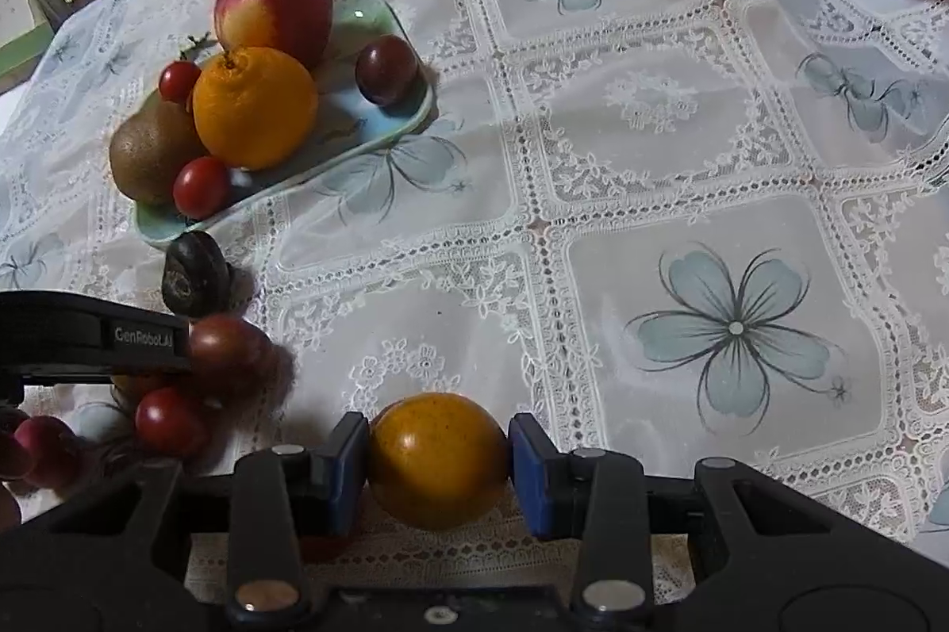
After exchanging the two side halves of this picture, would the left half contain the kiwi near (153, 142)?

no

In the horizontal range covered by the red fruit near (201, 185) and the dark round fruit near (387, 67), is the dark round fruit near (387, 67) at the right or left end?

right

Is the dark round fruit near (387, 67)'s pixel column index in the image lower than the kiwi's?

no

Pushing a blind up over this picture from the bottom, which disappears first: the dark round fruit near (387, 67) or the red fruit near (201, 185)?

the red fruit

